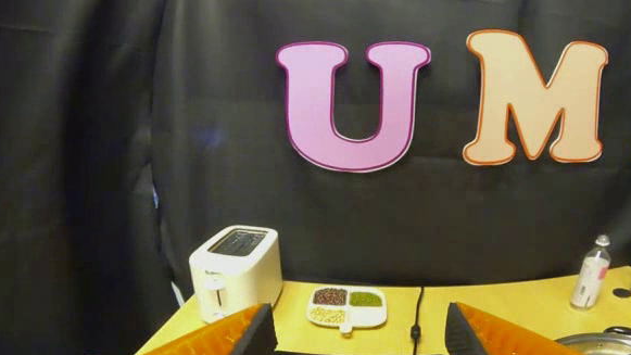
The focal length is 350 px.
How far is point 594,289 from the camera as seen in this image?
509 millimetres

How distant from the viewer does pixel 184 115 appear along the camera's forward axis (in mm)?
773

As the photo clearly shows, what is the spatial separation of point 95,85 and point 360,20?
59.2 centimetres

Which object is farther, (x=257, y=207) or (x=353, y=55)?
(x=257, y=207)

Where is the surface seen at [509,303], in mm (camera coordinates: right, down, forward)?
(414, 327, 632)

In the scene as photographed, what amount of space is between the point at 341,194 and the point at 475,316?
0.616 metres

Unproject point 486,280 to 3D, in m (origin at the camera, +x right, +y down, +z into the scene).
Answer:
(0.402, 0.294, 0.735)

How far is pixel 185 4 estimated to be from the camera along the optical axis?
2.328ft

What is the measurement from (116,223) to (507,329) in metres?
0.848

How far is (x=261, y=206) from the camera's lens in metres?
0.790

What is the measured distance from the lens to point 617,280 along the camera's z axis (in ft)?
2.014

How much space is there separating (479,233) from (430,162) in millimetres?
224

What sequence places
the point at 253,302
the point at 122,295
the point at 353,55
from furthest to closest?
the point at 122,295 > the point at 353,55 > the point at 253,302

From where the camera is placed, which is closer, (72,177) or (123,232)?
(72,177)

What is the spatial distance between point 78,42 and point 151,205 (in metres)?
0.500

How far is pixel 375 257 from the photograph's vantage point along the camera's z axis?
2.509 feet

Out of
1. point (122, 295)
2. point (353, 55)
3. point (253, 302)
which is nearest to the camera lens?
point (253, 302)

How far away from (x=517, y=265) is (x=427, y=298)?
24.4 cm

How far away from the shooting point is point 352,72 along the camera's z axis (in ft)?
2.197

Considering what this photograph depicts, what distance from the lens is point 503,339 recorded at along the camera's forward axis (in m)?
0.101

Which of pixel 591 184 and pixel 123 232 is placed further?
pixel 123 232

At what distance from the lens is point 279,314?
0.656 m

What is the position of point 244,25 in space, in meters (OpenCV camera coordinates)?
(-0.168, -0.378, 0.696)
